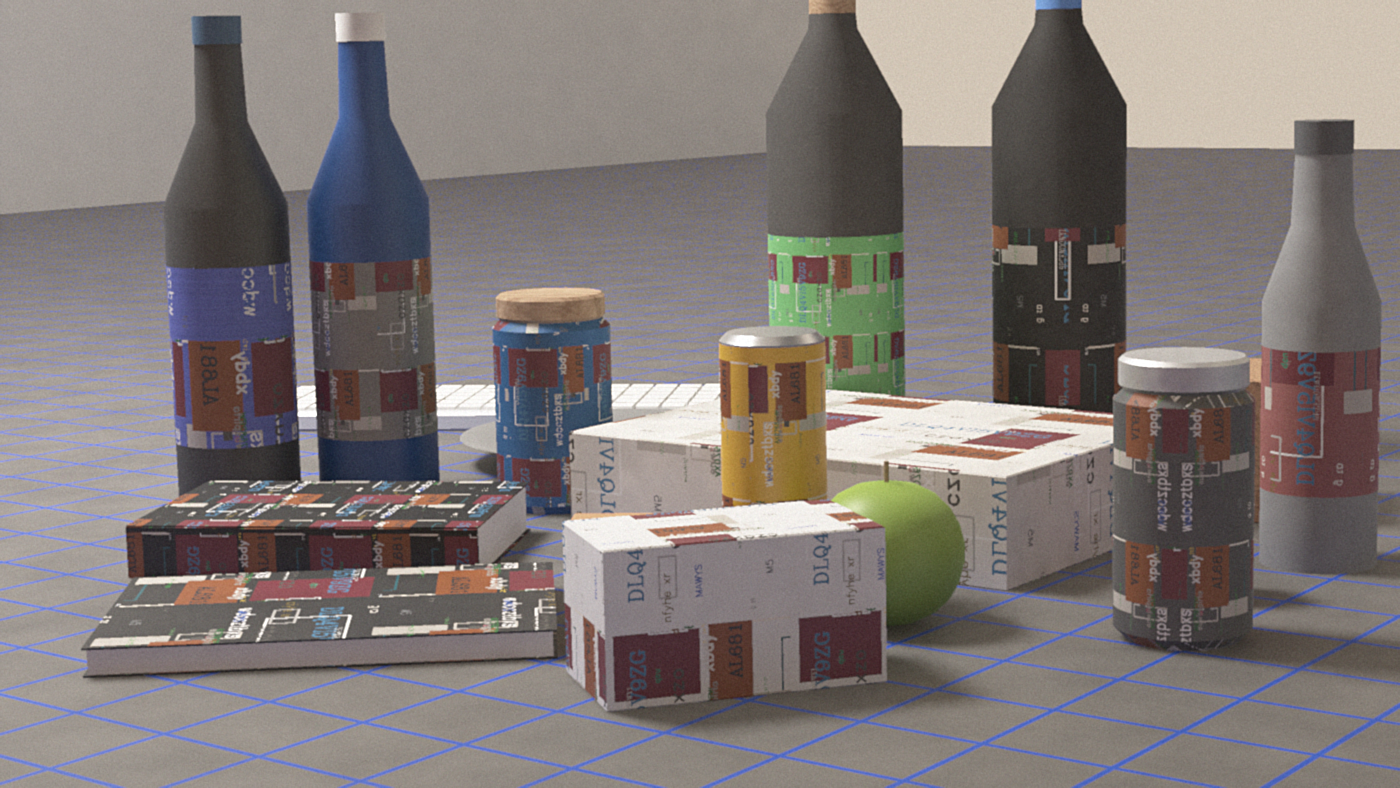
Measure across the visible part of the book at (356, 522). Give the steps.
Real size ≈ 22.2 cm
Opposite edges: (126, 531), (525, 516)
Apparent size = √((525 - 126)² + (531 - 516)²) = 399 px
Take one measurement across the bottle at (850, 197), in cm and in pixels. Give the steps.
Real size ≈ 8.6 cm
Opposite edges: (767, 198), (902, 197)
Apparent size = √((902 - 767)² + (198 - 197)²) = 135 px
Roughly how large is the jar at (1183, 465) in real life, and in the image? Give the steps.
Real size ≈ 13.6 cm
Opposite edges: (1182, 650), (1184, 347)
Apparent size = √((1184 - 1182)² + (650 - 347)²) = 303 px
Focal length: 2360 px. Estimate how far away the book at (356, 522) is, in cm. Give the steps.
Depth = focal length × real size / apparent size = 2360 × 22.2 / 399 = 131.3 cm
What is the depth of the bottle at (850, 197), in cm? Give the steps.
Depth = focal length × real size / apparent size = 2360 × 8.6 / 135 = 150.3 cm
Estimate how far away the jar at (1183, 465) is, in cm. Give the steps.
Depth = focal length × real size / apparent size = 2360 × 13.6 / 303 = 105.9 cm
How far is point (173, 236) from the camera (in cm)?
143.4
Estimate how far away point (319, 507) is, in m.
1.30
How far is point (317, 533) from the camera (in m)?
1.25
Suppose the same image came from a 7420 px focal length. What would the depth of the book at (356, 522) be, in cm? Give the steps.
Depth = focal length × real size / apparent size = 7420 × 22.2 / 399 = 412.8 cm
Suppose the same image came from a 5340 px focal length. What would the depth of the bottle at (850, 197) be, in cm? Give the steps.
Depth = focal length × real size / apparent size = 5340 × 8.6 / 135 = 340.2 cm
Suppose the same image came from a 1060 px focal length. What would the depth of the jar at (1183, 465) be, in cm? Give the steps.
Depth = focal length × real size / apparent size = 1060 × 13.6 / 303 = 47.6 cm
